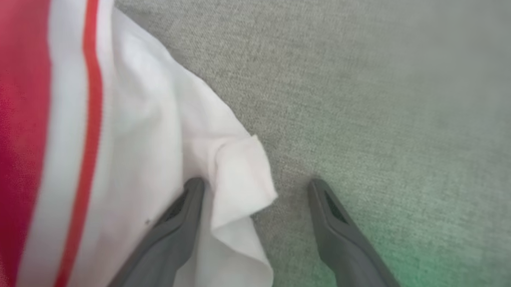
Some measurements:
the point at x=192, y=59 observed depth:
12.3 centimeters.
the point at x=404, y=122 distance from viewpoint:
10.8 centimeters.
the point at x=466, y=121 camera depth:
10.6 centimeters.
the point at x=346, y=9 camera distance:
12.7 centimeters.
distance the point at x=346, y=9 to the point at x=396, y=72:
4.0 centimeters.
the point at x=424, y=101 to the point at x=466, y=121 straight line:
1.7 centimeters.
